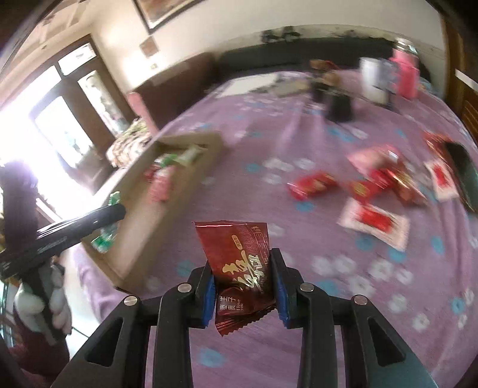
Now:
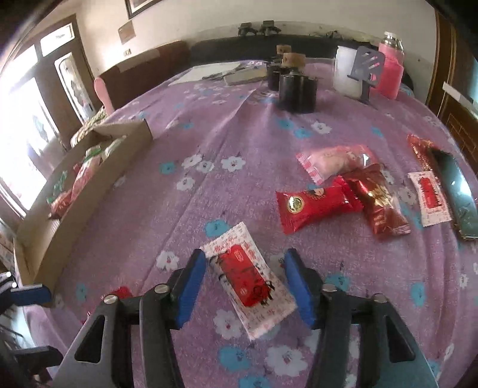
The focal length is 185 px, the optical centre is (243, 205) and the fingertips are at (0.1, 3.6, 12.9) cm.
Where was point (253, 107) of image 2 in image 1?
[306, 118]
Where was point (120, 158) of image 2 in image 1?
[203, 163]
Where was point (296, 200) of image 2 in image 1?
[359, 186]
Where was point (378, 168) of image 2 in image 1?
[403, 162]
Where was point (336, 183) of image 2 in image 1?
[375, 173]
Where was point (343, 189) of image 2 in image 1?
[380, 176]
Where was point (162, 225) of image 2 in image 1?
[264, 208]
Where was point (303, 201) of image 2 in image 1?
[363, 186]
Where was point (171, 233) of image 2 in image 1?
[272, 212]
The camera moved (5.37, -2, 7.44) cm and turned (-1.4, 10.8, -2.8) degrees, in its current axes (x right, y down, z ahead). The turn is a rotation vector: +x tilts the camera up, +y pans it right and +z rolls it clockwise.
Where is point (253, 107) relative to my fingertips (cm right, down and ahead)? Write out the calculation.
In image 1: (306, 118)
Lens distortion: too large to triangulate
Depth by eye ≈ 25.7 cm
Right of the camera ≈ 1.5 cm
Down from the camera ≈ -15.2 cm
From the fingertips = (right, down, depth) - fingertips = (1.5, -15.2, 25.7) - (0.1, 3.6, 12.9) = (1.4, -18.8, 12.8) cm
Between the fingers? no
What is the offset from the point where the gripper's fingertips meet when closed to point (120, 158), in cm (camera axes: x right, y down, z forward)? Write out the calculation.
In image 1: (203, 163)
Lens distortion: too large to triangulate
Depth by eye ≈ 19.8 cm
Right of the camera ≈ -16.3 cm
Down from the camera ≈ -6.3 cm
From the fingertips = (right, down, depth) - fingertips = (-16.3, -6.3, 19.8) - (0.1, 3.6, 12.9) = (-16.4, -9.9, 6.9) cm
Between the fingers? no
